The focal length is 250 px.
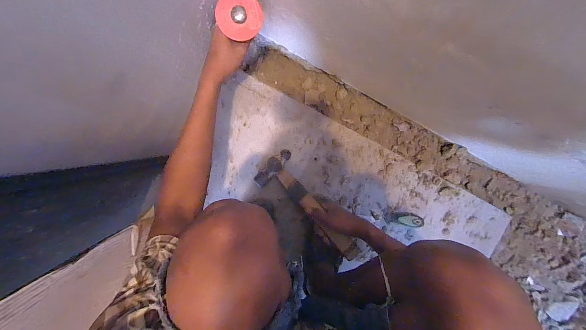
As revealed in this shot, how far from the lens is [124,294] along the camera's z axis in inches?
10.39

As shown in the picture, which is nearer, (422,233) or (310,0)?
(310,0)

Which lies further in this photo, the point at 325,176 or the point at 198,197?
the point at 325,176

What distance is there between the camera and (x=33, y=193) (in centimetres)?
24.9

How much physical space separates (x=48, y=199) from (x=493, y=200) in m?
1.03

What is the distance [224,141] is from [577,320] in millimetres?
1193

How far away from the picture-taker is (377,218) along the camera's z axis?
2.202 ft

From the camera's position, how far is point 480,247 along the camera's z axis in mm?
728

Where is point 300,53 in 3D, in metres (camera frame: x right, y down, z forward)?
(0.018, -0.274, 0.605)

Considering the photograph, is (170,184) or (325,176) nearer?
(170,184)

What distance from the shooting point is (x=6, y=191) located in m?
0.22

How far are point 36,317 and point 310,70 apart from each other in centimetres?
66.9

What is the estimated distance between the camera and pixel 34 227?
0.814ft

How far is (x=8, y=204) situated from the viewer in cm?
22.5

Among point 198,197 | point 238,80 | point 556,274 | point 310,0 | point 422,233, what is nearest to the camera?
point 310,0

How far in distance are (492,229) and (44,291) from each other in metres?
0.97

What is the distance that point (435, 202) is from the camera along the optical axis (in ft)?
2.27

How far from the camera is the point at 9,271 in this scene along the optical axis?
0.22 metres

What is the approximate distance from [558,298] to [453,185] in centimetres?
52.7

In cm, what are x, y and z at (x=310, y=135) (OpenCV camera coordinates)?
(4.6, -7.7, 65.1)

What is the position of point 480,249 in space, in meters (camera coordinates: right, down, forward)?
(0.554, 0.248, 0.729)

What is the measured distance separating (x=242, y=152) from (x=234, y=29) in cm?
29.1

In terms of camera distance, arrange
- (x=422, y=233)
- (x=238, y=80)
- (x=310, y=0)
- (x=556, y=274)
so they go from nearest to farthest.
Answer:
(x=310, y=0), (x=238, y=80), (x=422, y=233), (x=556, y=274)
